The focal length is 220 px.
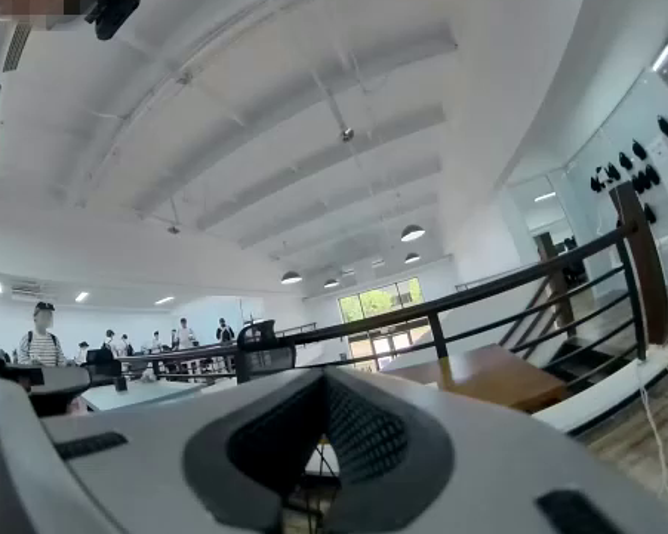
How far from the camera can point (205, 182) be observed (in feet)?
11.001

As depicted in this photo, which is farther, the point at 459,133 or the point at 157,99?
the point at 459,133

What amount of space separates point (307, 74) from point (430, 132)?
2.454 metres

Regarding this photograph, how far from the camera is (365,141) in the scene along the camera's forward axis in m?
3.510

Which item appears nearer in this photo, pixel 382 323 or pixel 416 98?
pixel 382 323

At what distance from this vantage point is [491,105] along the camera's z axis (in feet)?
6.254

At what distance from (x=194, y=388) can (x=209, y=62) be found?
2.880 m

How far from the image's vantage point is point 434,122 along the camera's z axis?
3.207 m

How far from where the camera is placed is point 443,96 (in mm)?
2811

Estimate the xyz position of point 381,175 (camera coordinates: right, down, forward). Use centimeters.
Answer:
(103.1, -196.5, 454.3)

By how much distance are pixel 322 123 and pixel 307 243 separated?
3.566m

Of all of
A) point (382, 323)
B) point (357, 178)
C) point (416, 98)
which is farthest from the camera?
point (357, 178)

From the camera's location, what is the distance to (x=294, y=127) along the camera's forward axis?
2.881 metres

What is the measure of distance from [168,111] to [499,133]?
152.36 inches

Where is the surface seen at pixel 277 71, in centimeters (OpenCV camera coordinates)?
(-61.2, -220.0, 196.5)

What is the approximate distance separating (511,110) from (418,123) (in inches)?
74.59

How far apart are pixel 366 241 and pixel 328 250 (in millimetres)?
1123

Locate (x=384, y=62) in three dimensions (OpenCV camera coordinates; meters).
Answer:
(0.623, -2.390, 2.031)

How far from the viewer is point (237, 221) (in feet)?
15.795

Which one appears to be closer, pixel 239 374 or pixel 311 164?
pixel 239 374

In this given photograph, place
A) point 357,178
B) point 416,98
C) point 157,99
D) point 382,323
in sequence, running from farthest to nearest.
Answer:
point 357,178 → point 416,98 → point 157,99 → point 382,323

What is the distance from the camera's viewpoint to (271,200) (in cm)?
443.7

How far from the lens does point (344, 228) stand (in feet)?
19.741
